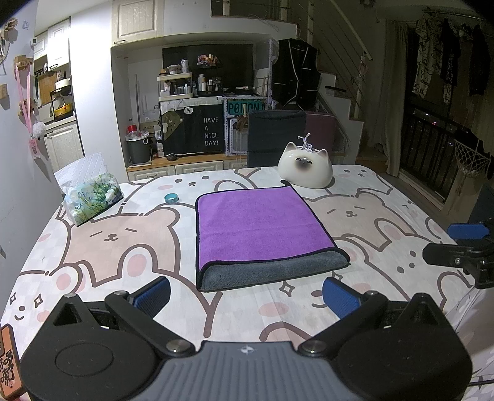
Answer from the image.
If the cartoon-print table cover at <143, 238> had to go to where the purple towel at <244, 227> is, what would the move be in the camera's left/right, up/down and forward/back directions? right: 23.4 cm, then up: 2.6 cm, then forward: 3.3 cm
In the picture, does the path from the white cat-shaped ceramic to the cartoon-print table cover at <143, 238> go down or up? down
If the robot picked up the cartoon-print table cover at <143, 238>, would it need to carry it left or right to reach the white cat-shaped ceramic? right
